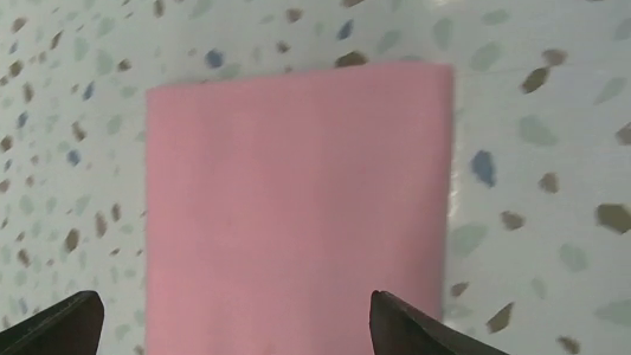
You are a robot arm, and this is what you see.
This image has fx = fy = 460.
- What is the lateral distance, with direction, from the gripper tips to the pink cloth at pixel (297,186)? Reply in plain English.
- Lining my fingers up with the pink cloth takes a sideways move of 33 mm to the right.
- Along the approach direction, how far must the gripper still advance to reach the pink cloth? Reply in plain English.
- The fingertips would draw even with the pink cloth after a forward move of 130 mm.
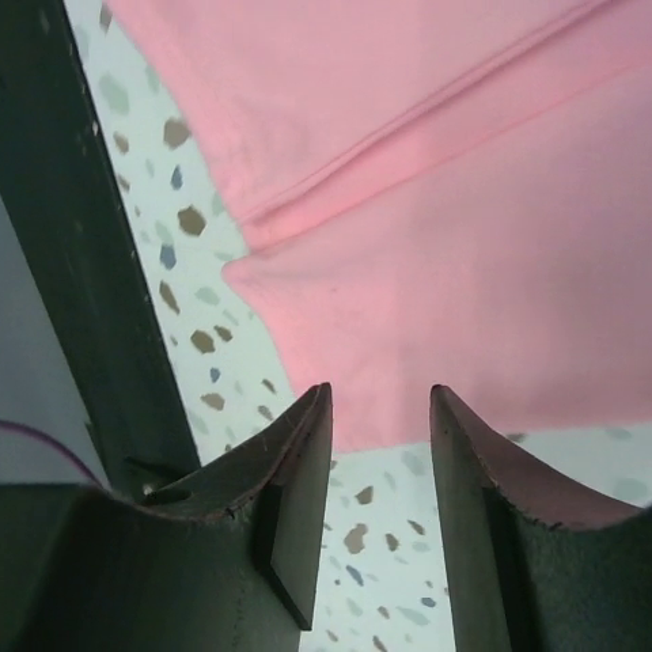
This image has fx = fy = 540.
- What is the lateral distance, with direction, from the gripper tips to the pink cloth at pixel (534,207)? Reply in plain English.
- Lining my fingers up with the pink cloth takes a sideways move of 49 mm to the right.
- Along the approach direction, how far must the gripper still advance to reach the pink cloth? Reply in plain English.
- The fingertips would draw even with the pink cloth after a forward move of 58 mm.
